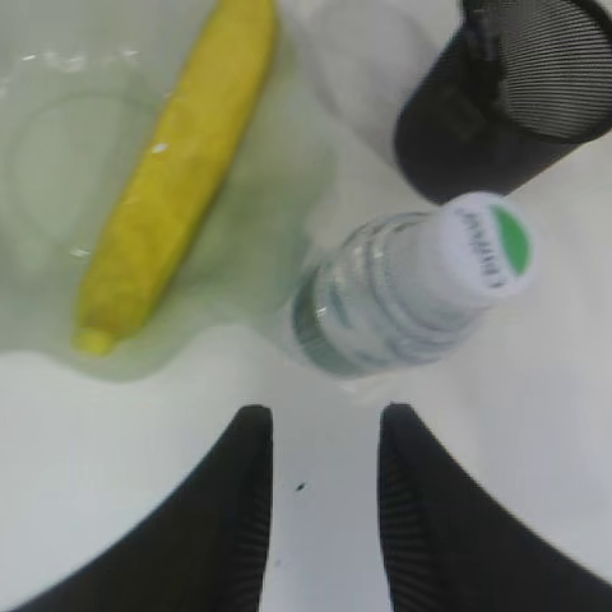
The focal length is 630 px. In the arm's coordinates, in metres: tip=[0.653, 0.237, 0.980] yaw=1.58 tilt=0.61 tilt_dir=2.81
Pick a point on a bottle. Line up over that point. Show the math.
Bottle: pixel (426, 306)
Where the gripper would land: (227, 426)
Offset right in the picture ≈ 0.041 m
Offset up in the picture ≈ 0.038 m
Picture right, in the arm's axes = (cos(yaw), sin(yaw)) = (cos(1.58), sin(1.58)) = (-0.009, 1.000)
Picture up, in the arm's axes = (-sin(yaw), cos(yaw)) = (-1.000, -0.009)
Move = offset right * picture right + offset up * picture up = 0.041 * (-0.009, 1.000) + 0.038 * (-1.000, -0.009) = (-0.038, 0.041) m
New position = tip + move = (0.653, 0.237) + (-0.038, 0.041) = (0.615, 0.278) m
Distance to move = sqrt((-0.038)^2 + 0.041^2) = 0.056 m
Lined up already (within 0.02 m)? 0.056 >= 0.02, so no
